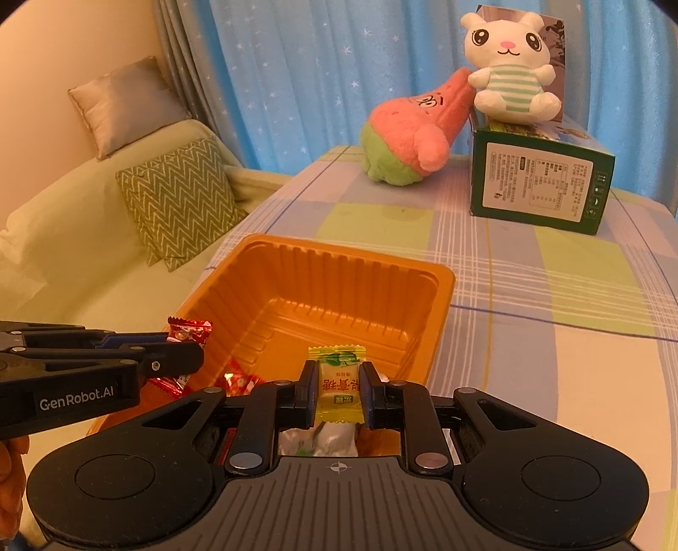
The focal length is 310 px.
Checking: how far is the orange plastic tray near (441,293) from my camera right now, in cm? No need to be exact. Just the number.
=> 24
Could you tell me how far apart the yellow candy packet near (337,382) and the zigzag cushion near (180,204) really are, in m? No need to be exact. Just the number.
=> 1.05
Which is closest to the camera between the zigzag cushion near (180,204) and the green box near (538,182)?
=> green box
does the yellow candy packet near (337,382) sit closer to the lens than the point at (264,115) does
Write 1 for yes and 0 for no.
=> 1
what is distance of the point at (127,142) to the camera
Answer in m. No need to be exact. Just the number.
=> 0.92
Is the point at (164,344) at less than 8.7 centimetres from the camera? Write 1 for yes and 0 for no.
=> 0
